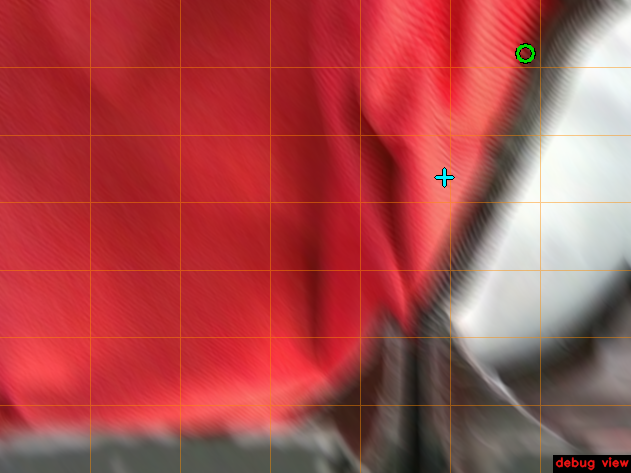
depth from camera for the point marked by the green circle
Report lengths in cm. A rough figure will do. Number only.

12

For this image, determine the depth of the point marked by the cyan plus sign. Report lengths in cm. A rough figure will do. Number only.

12

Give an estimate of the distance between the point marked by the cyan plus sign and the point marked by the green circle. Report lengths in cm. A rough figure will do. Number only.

3

